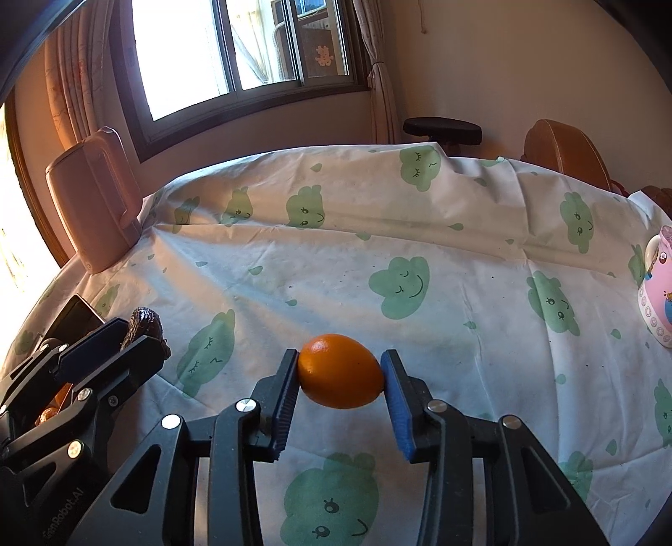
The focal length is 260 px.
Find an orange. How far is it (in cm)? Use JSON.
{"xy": [339, 372], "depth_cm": 10.0}
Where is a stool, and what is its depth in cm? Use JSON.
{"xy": [446, 131], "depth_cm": 140.5}
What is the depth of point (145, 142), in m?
0.718
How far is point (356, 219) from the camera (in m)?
0.237
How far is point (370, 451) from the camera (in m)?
0.108
